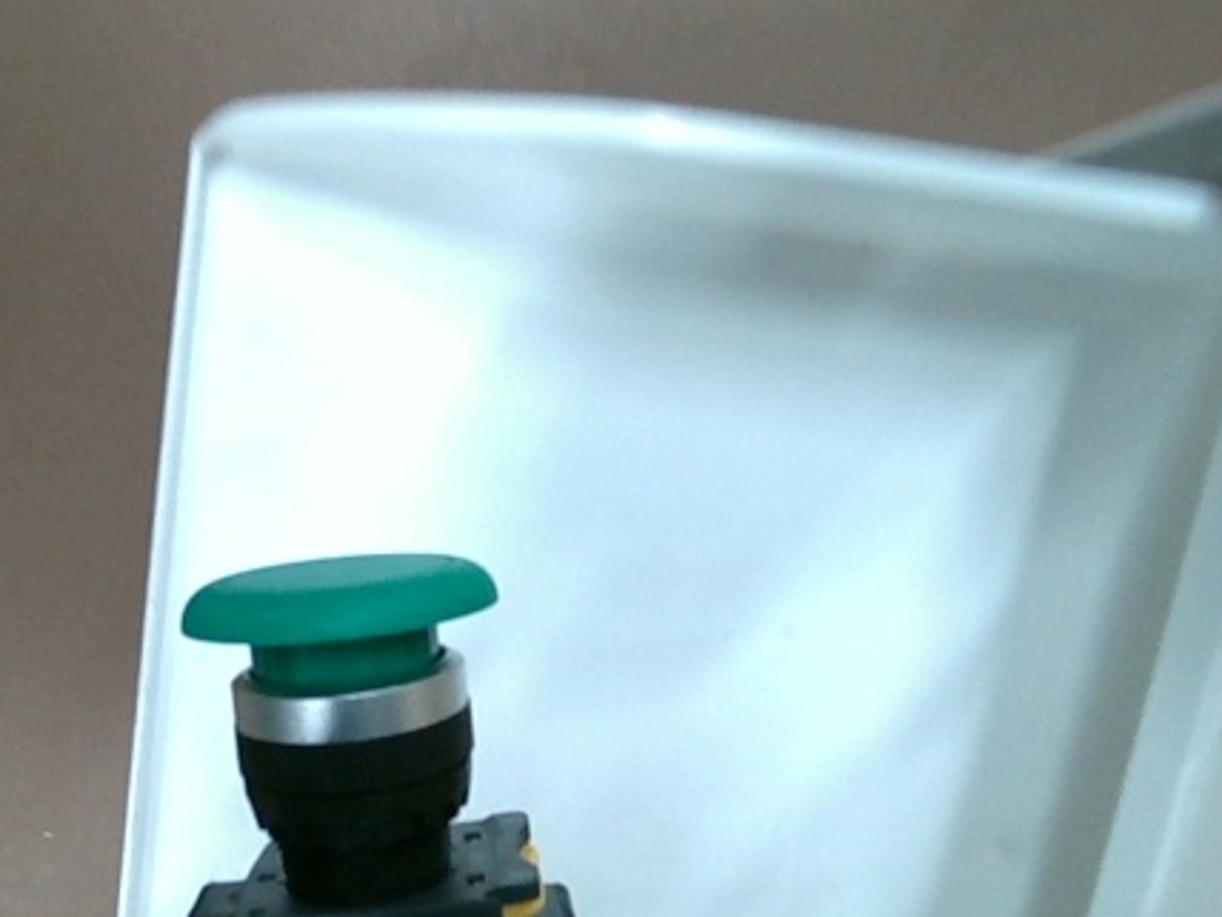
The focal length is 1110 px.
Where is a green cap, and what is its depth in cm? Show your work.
Position in the image: (346, 624)
Endpoints: (205, 639), (472, 613)
Span in the image = √((472 - 205)² + (639 - 613)²) = 268 px
Actual span ≈ 3.1 cm
Depth = focal length × actual span / span in the image = 1110 × 3.1 / 268 = 12.8 cm
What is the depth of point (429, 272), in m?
0.27
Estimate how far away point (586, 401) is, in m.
0.27
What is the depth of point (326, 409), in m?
0.27
